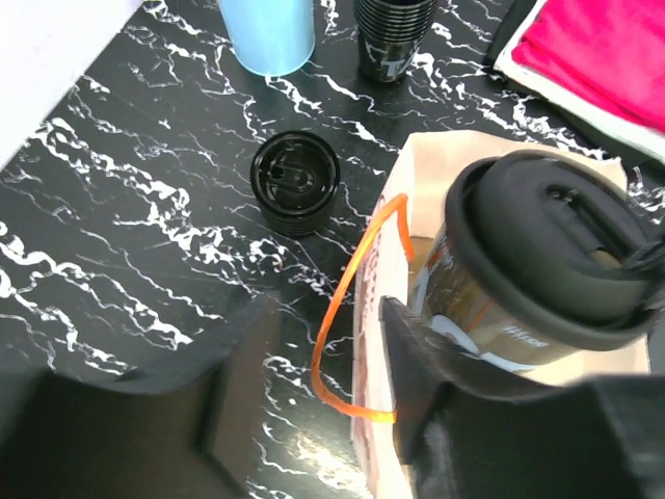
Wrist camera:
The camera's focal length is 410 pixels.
(1) Locate the black lid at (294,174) in 3D relative to the camera. Output x, y, z in centimeters, where the axes are x right, y up, z backward.
Solution: [-4.0, 8.1, -41.6]
(2) in camera coordinates (x right, y up, z backward), what is the position of the black coffee cup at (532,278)? use centimeters.
Solution: [6.5, -0.8, -13.2]
